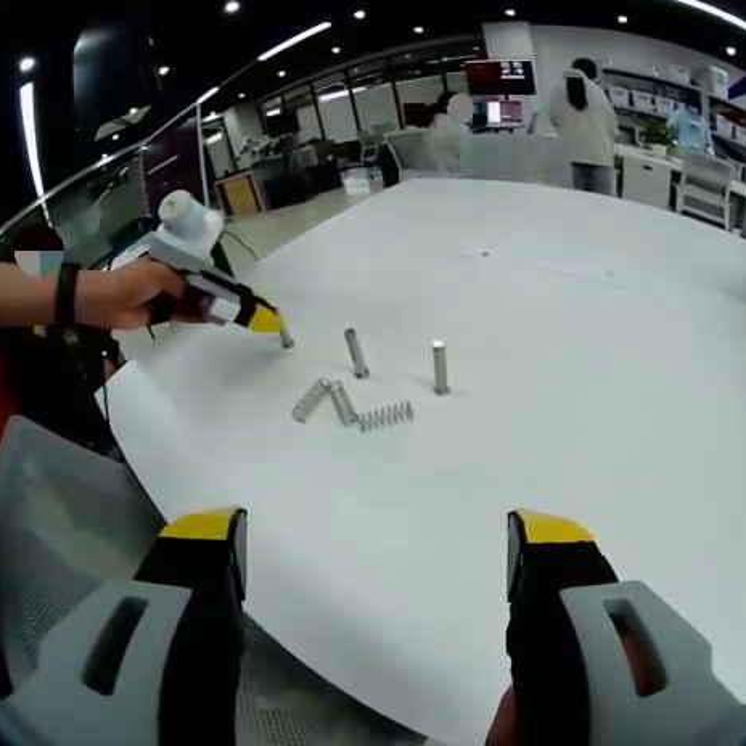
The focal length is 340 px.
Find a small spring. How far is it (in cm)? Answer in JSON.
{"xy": [319, 391], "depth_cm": 36.4}
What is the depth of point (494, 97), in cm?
235.6
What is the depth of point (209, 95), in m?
4.029
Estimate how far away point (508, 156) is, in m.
1.052
